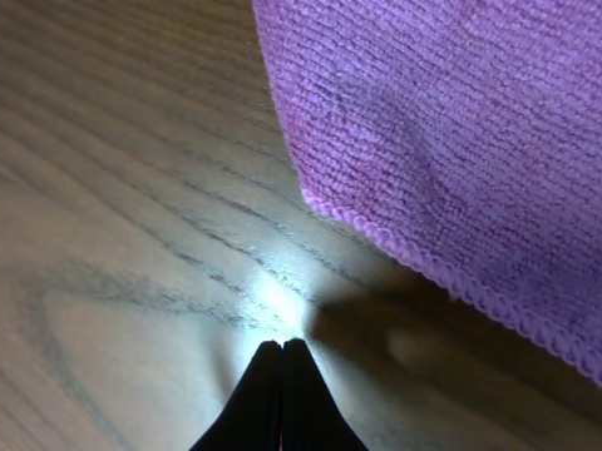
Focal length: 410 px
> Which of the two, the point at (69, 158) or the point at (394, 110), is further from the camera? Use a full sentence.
Out of the point at (69, 158) and the point at (394, 110), the one further from the camera is the point at (69, 158).
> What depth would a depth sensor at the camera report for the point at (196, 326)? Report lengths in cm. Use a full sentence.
The distance between the lens and the point at (196, 326) is 12.0 cm.
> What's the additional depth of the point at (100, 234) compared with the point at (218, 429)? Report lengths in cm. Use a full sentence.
How much farther the point at (100, 234) is than the point at (218, 429) from the camera: 7.1 cm.
